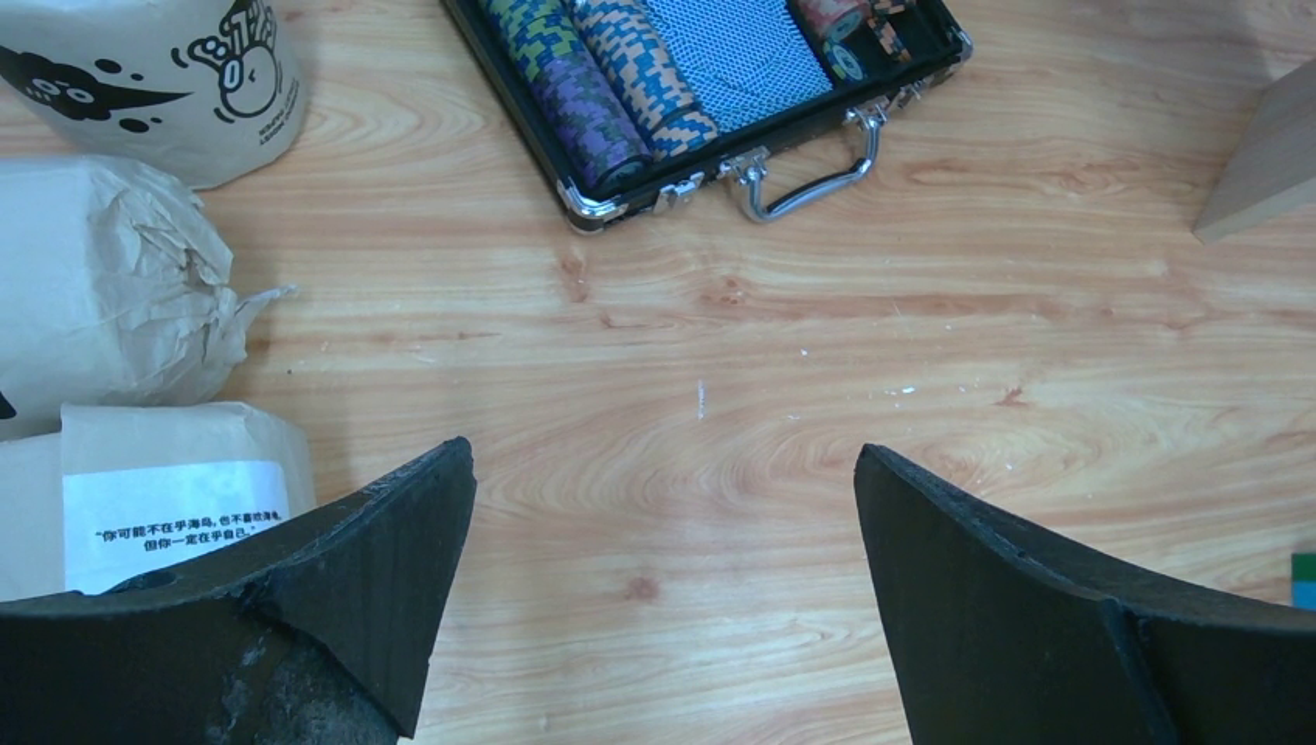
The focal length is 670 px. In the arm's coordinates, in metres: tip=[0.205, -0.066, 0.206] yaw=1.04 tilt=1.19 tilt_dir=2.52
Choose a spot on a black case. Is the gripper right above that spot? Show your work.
Black case: pixel (728, 162)
Going straight down, the gripper lands at: (573, 522)
Gap right in the image: about 0.072 m
Gap up in the image: about 0.193 m
Image right, in the arm's axes = (cos(yaw), sin(yaw)) = (cos(1.04), sin(1.04)) = (0.506, 0.862)
Image up, in the arm's axes = (-sin(yaw), cos(yaw)) = (-0.862, 0.506)
Move = gap right * image right + gap up * image up = 0.072 * (0.506, 0.862) + 0.193 * (-0.862, 0.506) = (-0.130, 0.160) m
New position = tip + move = (0.205, -0.066) + (-0.130, 0.160) = (0.075, 0.094) m
Distance to move = sqrt((-0.130)^2 + 0.160^2) = 0.206 m
Lined up (within 0.02 m)? 0.206 >= 0.02, so no
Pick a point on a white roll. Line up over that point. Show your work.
White roll: pixel (162, 81)
Going straight down, the gripper lands at: (573, 522)
Gap right in the image: about -0.179 m
Gap up in the image: about 0.161 m
Image right, in the arm's axes = (cos(yaw), sin(yaw)) = (cos(1.04), sin(1.04)) = (0.506, 0.862)
Image up, in the arm's axes = (-sin(yaw), cos(yaw)) = (-0.862, 0.506)
Move = gap right * image right + gap up * image up = -0.179 * (0.506, 0.862) + 0.161 * (-0.862, 0.506) = (-0.229, -0.073) m
New position = tip + move = (0.205, -0.066) + (-0.229, -0.073) = (-0.024, -0.139) m
Distance to move = sqrt((-0.229)^2 + (-0.073)^2) = 0.240 m
Already lined up (within 0.02 m)? 0.240 >= 0.02, so no
